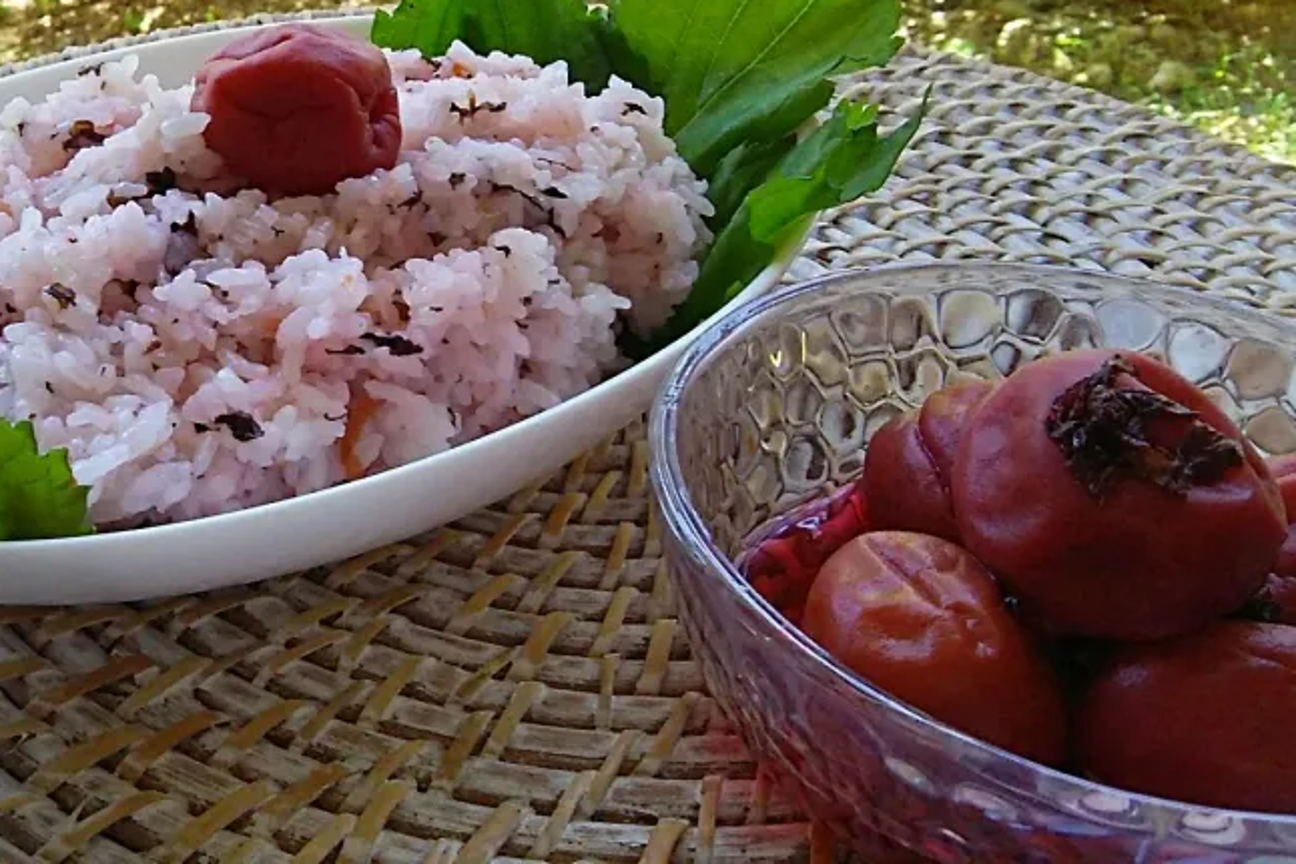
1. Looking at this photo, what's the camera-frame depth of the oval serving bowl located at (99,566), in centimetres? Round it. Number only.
35
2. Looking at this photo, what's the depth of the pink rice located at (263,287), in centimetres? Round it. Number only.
40
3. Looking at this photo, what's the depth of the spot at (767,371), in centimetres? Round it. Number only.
37
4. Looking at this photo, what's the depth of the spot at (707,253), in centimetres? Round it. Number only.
45
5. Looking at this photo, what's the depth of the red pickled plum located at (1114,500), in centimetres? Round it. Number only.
30
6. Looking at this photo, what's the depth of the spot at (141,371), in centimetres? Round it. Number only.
39
